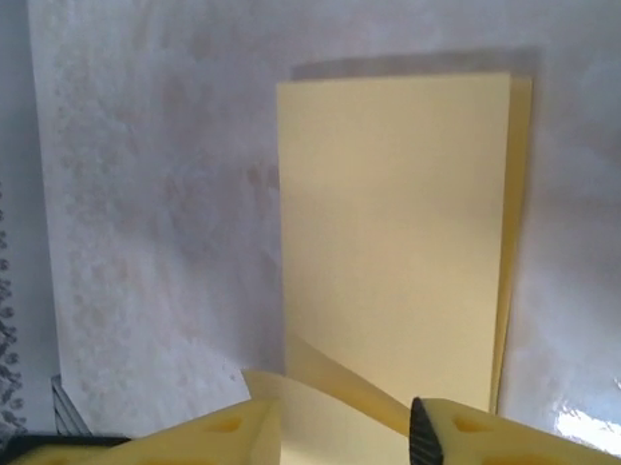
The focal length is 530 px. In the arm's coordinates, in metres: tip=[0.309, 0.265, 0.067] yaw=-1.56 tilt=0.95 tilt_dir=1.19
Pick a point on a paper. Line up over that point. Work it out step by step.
Paper: at (396, 178)
Spot straight below the gripper: (530, 350)
Gap right in the image ~ -0.046 m
Gap up in the image ~ 0.040 m
Image right, in the arm's axes = (cos(yaw), sin(yaw)) = (cos(-1.56), sin(-1.56)) = (0.011, -1.000)
Image up, in the arm's axes = (-sin(yaw), cos(yaw)) = (1.000, 0.011)
Move = gap right * image right + gap up * image up = -0.046 * (0.011, -1.000) + 0.040 * (1.000, 0.011) = (0.039, 0.046) m
New position = tip + move = (0.309, 0.265) + (0.039, 0.046) = (0.348, 0.311) m
Length of the move = sqrt(0.039**2 + 0.046**2) = 0.060 m
Already lined up (within 0.02 m)? 0.060 >= 0.02, so no
